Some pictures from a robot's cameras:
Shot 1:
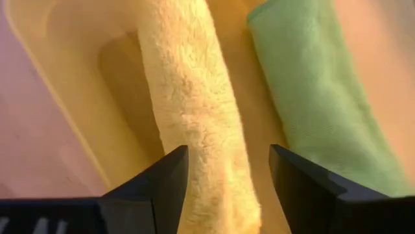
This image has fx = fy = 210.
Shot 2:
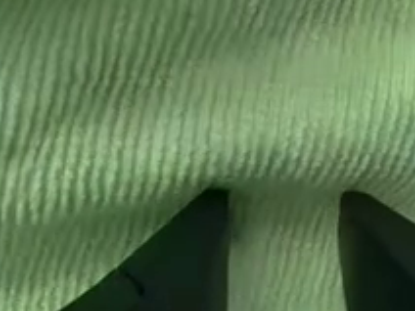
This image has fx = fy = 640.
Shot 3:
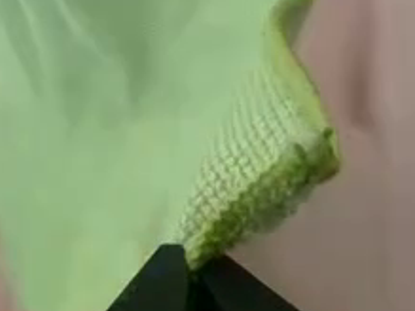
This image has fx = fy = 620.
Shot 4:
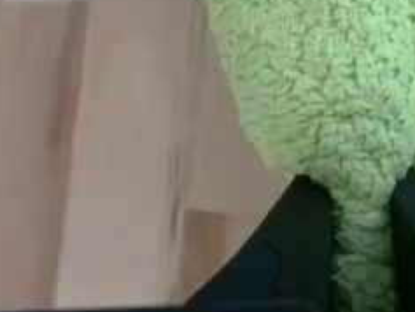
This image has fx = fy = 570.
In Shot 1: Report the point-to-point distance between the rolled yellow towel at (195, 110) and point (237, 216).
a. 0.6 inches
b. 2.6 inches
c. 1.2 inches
b.
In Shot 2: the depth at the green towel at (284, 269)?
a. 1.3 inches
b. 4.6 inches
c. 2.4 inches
b.
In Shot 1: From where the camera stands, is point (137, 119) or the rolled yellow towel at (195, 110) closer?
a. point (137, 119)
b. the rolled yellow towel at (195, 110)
b.
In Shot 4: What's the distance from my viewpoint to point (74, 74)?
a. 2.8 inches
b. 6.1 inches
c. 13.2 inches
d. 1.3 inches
b.
